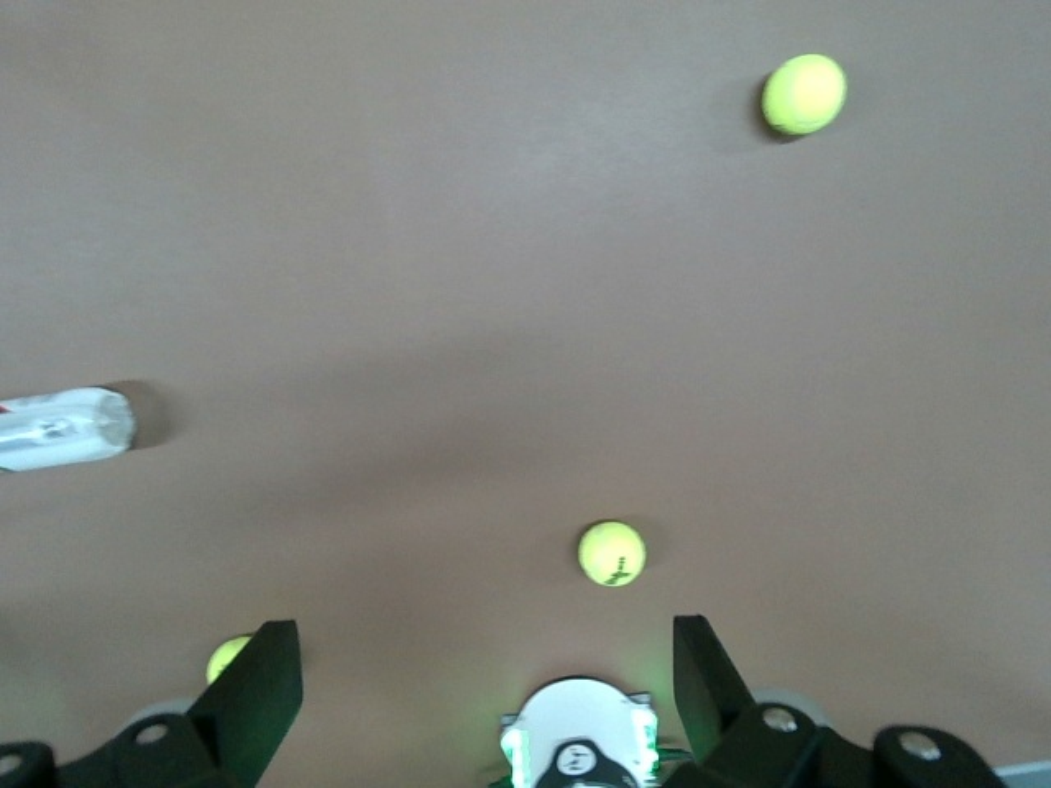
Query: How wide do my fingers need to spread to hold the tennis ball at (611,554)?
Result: The real-world width of the tennis ball at (611,554) is close to 0.069 metres.
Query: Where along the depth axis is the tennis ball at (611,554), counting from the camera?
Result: Seen from the camera, the tennis ball at (611,554) lies at a depth of 0.657 metres.
